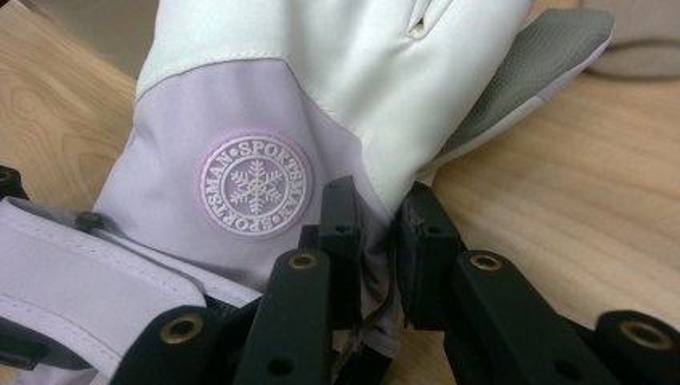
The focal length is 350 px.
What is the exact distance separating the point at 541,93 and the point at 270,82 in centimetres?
7.5

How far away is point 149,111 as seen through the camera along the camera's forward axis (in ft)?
0.298

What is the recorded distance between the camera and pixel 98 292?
8.9cm

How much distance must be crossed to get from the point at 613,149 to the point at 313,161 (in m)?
0.117

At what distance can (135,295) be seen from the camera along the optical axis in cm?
9.0

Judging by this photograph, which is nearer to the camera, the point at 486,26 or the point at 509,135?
the point at 486,26

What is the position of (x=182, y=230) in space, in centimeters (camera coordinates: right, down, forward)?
(-4.2, 1.0, 9.3)

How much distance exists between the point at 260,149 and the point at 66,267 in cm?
6.0

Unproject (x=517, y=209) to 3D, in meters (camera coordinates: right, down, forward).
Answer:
(0.067, 0.006, 0.130)

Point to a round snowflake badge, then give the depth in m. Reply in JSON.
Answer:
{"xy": [255, 183], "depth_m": 0.089}

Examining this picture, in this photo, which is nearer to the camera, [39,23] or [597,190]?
[597,190]

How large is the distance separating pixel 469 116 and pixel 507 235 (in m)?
0.050

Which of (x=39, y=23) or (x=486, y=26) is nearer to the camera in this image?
(x=486, y=26)

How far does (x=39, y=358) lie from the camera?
0.093 meters

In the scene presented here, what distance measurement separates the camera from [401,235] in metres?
0.088

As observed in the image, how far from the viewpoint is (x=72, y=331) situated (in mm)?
84

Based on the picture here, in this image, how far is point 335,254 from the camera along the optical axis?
0.241 feet

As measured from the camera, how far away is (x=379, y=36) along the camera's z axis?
0.084m
